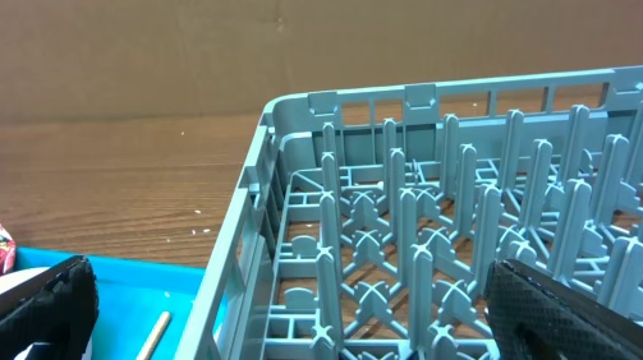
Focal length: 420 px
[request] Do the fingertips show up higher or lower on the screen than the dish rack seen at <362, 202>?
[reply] lower
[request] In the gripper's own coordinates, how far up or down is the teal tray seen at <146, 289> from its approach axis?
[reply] down 19.2 cm
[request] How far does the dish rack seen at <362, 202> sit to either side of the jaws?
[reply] right 6.1 cm
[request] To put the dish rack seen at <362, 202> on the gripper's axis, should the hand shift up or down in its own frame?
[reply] down
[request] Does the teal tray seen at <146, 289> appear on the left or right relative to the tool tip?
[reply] left
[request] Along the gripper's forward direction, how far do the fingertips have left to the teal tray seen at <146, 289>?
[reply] about 18.3 cm
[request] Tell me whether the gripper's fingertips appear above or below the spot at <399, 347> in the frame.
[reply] above
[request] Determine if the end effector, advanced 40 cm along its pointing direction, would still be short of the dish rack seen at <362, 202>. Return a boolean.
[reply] false
